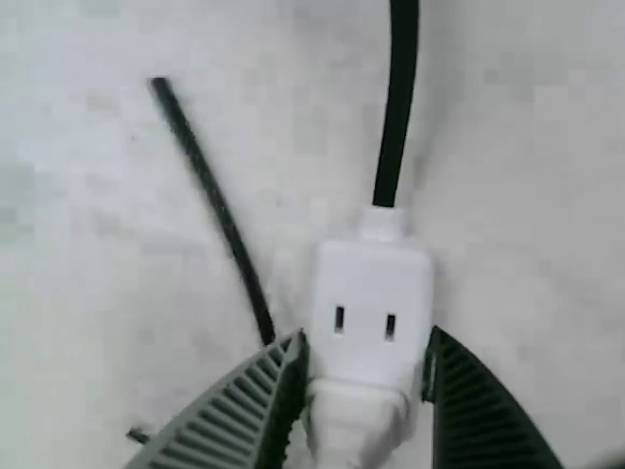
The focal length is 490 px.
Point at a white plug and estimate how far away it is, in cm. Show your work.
Location: (370, 326)
Endpoints: (310, 360), (421, 367)
Size in the image = sqrt((421 - 310)^2 + (367 - 360)^2) = 111 px
Physical size: about 2.7 cm
Depth = focal length * physical size / size in the image = 490 * 2.7 / 111 = 11.9 cm
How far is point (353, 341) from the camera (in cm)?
12.1
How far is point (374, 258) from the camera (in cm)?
12.0
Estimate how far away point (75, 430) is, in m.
0.18
